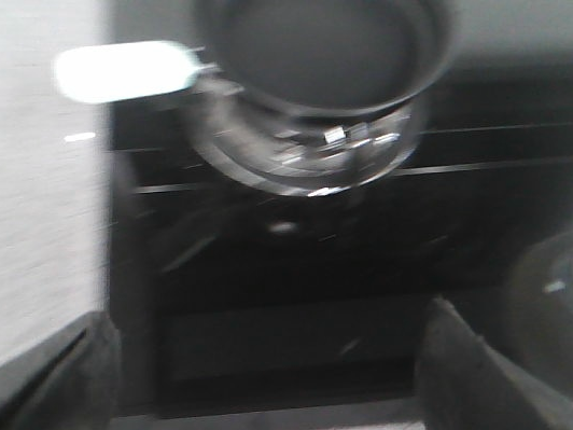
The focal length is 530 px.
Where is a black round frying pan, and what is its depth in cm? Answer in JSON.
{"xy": [307, 58], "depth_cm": 32.8}
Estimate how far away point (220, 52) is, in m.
0.309
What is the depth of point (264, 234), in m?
0.355
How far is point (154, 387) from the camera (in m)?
0.305
